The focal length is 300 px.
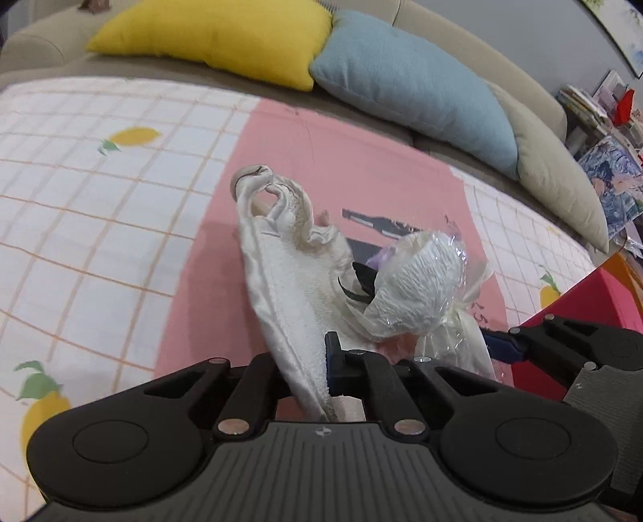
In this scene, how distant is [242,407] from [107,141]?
0.960 feet

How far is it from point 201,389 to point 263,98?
373 mm

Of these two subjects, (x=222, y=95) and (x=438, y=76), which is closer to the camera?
(x=222, y=95)

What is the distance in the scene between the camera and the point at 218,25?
12.01 inches

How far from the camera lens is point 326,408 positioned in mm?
89

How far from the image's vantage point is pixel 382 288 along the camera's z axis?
0.156m

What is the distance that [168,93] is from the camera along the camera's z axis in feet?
0.948

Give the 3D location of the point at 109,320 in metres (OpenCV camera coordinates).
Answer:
(-0.127, 0.031, 0.141)

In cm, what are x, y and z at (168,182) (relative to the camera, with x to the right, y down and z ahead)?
(-12.8, -7.0, 21.4)

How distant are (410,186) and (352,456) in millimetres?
319

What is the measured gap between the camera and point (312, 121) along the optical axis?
338 mm

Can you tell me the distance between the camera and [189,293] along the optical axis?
171mm

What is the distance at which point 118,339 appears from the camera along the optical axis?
138 mm

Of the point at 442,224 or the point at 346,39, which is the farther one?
the point at 346,39

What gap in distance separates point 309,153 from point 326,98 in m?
0.174

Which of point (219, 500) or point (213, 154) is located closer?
point (219, 500)

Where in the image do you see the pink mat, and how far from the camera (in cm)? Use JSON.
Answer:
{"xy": [354, 177], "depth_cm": 29.6}

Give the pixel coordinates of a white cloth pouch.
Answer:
(289,289)

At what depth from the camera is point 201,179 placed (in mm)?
228
